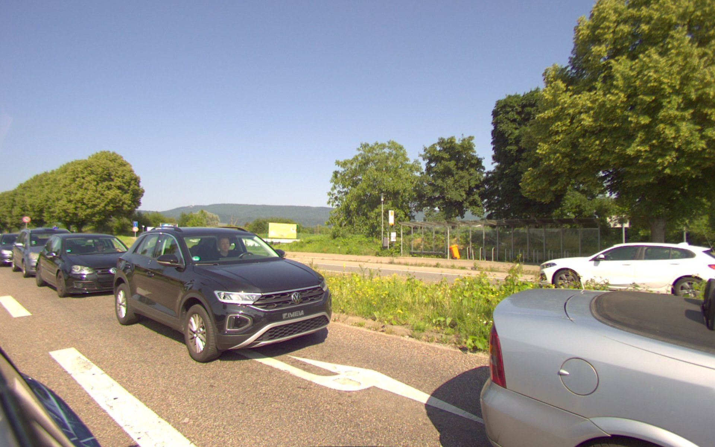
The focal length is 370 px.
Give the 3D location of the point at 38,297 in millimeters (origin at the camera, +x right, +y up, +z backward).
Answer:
(-7327, -1706, -8699)

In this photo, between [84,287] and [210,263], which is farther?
[84,287]

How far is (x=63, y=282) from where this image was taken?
8444mm

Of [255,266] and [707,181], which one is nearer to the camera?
[255,266]

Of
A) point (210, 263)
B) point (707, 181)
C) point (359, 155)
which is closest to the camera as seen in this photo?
point (210, 263)

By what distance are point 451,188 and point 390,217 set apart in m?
5.79

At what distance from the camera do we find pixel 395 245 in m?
27.7

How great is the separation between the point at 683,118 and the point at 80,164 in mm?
84701

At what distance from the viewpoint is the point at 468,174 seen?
3277 centimetres

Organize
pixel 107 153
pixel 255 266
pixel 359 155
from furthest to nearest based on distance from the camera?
pixel 107 153 > pixel 359 155 > pixel 255 266

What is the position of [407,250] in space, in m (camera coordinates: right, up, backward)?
(4.22, -2.09, -28.20)

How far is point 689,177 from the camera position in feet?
55.7

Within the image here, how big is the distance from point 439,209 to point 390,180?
5.12 m

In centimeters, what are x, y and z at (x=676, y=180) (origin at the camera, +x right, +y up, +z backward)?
(1567, 197, -1792)

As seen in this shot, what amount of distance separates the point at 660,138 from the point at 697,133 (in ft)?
4.10

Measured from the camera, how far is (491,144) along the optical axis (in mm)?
30622

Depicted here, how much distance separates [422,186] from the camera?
33020 mm

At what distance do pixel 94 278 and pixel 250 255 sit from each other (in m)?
4.78

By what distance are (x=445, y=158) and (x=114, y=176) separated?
208 feet

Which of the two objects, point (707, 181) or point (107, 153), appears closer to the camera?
point (707, 181)

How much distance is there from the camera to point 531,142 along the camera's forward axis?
23.6m

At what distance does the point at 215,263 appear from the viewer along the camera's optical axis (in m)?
5.84

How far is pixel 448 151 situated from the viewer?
32278 mm
